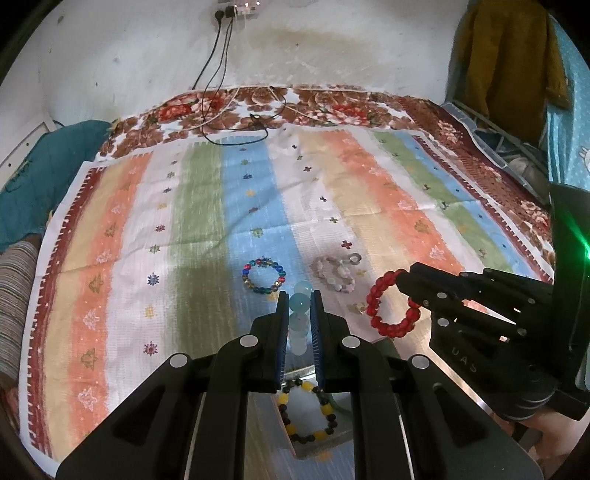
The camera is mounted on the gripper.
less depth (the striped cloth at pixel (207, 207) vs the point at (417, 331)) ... The point at (417, 331).
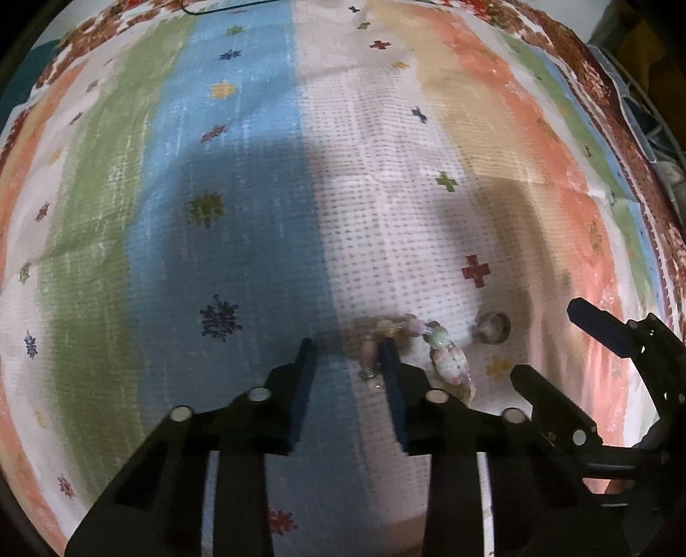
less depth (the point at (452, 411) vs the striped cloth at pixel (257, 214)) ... The point at (452, 411).
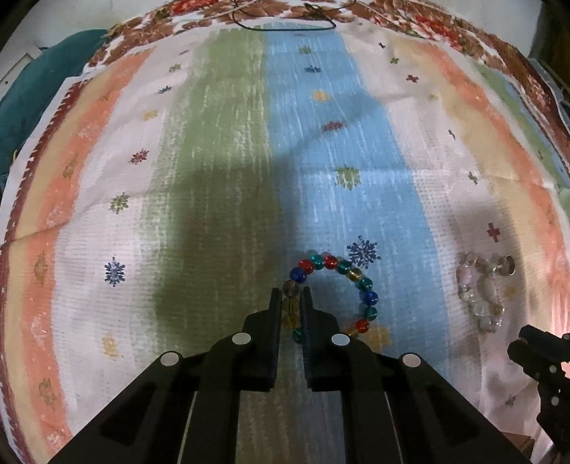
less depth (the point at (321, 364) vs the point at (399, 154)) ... The point at (321, 364).
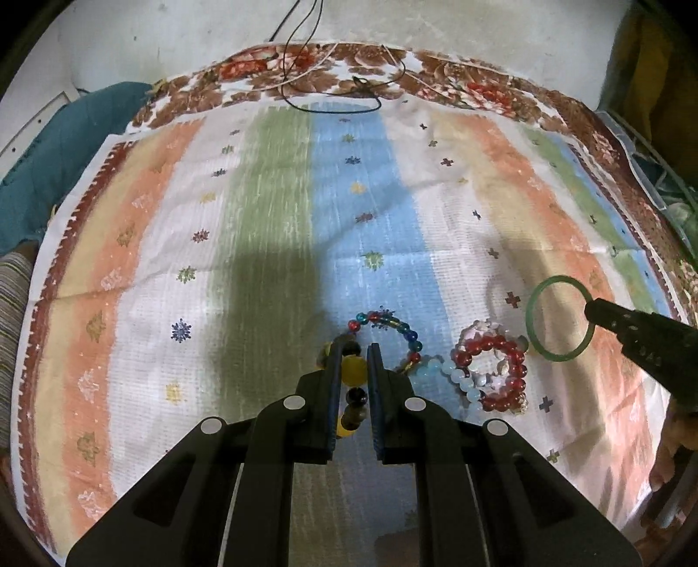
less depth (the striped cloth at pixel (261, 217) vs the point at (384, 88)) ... The striped cloth at pixel (261, 217).
